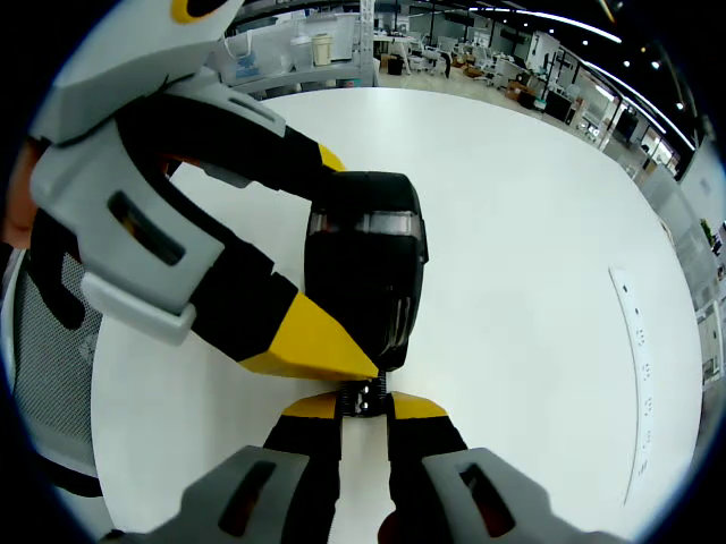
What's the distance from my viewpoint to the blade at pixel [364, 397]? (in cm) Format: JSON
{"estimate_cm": 10.9}

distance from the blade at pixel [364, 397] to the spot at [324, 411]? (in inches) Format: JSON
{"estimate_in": 1.2}

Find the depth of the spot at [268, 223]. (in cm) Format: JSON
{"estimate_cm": 18.8}

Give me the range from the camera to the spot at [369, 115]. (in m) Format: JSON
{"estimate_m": 0.301}

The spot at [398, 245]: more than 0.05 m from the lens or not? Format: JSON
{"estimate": true}

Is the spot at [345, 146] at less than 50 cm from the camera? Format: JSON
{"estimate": true}

